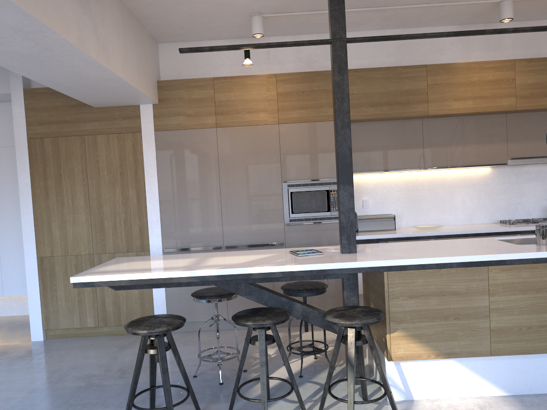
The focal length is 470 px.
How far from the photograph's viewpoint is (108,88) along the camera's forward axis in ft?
12.5

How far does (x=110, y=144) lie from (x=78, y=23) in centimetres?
192

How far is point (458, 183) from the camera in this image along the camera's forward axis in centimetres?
515

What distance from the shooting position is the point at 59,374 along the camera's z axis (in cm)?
375

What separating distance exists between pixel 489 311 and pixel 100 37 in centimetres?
301

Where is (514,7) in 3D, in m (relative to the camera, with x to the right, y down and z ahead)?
(2.15, -1.83, 4.23)

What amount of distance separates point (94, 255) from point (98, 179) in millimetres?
743

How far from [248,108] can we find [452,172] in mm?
2342

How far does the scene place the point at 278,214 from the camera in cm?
460

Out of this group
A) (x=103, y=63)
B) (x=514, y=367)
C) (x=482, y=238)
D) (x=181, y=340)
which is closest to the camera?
(x=514, y=367)

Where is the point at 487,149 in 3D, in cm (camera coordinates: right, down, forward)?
(215, -63, 474)

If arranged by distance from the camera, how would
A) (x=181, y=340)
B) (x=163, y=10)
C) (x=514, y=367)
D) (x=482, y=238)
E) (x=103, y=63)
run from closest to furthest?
(x=514, y=367)
(x=103, y=63)
(x=482, y=238)
(x=163, y=10)
(x=181, y=340)

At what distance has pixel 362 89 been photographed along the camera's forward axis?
453cm

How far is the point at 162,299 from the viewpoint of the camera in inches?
183

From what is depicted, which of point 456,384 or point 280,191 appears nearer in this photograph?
point 456,384

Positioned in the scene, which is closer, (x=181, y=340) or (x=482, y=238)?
(x=482, y=238)

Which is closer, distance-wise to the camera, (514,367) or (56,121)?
(514,367)

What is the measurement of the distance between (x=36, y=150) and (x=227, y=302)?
2382 millimetres

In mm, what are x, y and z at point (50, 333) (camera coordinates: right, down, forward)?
(-2231, 1212, 4738)

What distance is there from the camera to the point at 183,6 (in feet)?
12.4

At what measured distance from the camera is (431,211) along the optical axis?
5.17 meters

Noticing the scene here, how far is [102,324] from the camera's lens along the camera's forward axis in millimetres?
4673

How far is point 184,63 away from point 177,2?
1.00 m
